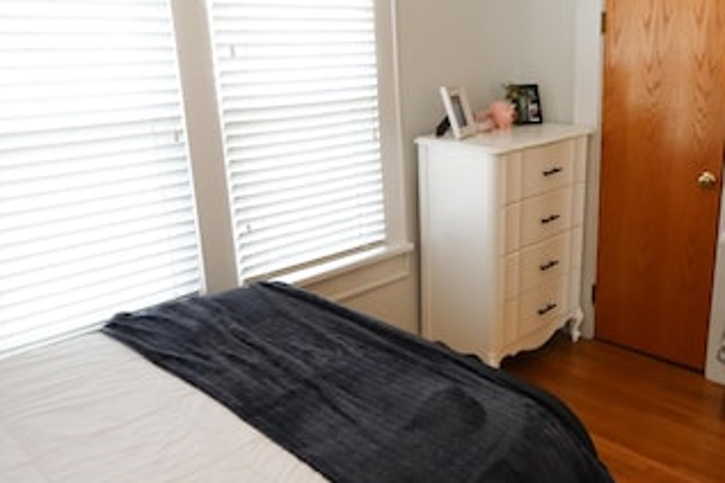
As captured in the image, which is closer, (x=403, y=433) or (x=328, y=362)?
(x=403, y=433)

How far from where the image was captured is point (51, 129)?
204 cm

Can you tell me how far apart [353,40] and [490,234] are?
952 mm

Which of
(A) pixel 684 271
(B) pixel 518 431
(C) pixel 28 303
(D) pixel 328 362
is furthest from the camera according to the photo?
(A) pixel 684 271

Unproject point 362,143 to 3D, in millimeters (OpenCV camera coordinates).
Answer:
(16, -412, 2768)

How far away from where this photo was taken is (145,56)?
2.17 meters

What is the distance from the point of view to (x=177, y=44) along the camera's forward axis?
2.21 metres

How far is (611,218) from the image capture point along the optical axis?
3054 millimetres

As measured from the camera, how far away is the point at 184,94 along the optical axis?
2.26 m

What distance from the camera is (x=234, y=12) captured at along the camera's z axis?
7.60 feet

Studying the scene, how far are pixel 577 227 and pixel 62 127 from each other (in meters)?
2.18

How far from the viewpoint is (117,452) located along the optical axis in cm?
149

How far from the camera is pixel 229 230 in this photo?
2463 millimetres

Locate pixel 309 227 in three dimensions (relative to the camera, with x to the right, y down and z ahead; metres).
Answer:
(-0.19, -0.06, 2.68)

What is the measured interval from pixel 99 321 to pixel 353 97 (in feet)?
4.03

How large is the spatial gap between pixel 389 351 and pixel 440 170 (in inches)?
47.7

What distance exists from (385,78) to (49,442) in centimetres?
181

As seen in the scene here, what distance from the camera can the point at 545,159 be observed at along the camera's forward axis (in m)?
2.78

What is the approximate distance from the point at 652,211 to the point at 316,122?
1575mm

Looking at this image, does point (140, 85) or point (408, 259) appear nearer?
point (140, 85)

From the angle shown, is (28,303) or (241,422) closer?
(241,422)

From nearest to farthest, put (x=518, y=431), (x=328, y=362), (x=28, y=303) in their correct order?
(x=518, y=431), (x=328, y=362), (x=28, y=303)

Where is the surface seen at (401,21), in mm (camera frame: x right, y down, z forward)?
(178, -932, 2773)
